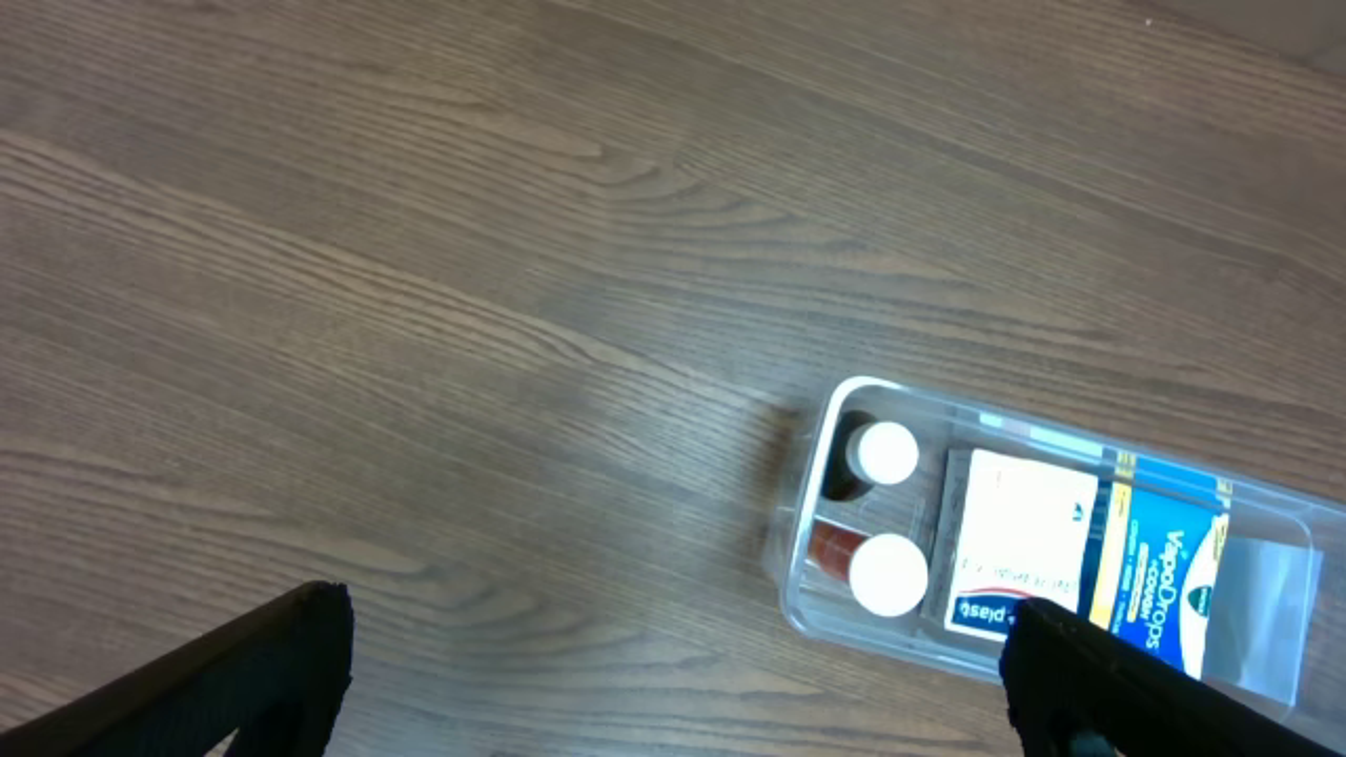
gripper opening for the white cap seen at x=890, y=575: 3.4cm
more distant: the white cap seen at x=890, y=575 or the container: the container
